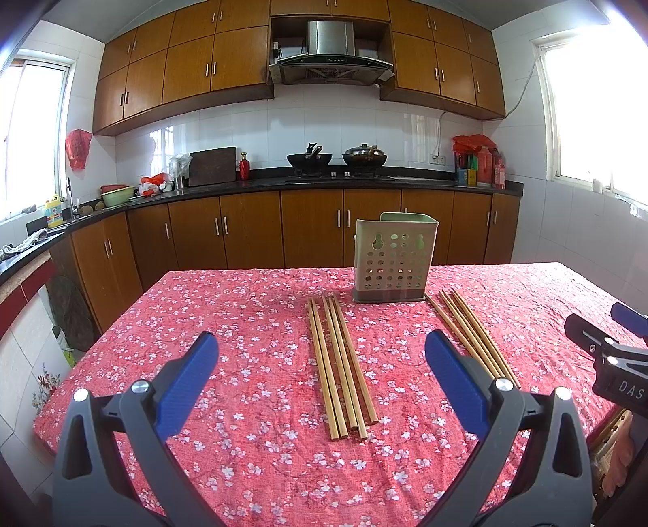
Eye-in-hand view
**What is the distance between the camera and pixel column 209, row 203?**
From the lens, pixel column 209, row 203 is about 136.8 centimetres away.

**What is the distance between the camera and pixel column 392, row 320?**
From the lens, pixel column 392, row 320 is about 36.2 centimetres away.

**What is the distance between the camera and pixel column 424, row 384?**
From the lens, pixel column 424, row 384 is about 24.0 centimetres away.

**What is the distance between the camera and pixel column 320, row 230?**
From the lens, pixel column 320, row 230 is about 150.5 centimetres away.

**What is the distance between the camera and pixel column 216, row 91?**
From the lens, pixel column 216, row 91 is about 127.6 centimetres away.

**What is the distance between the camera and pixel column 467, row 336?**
From the lens, pixel column 467, row 336 is about 30.8 centimetres away.

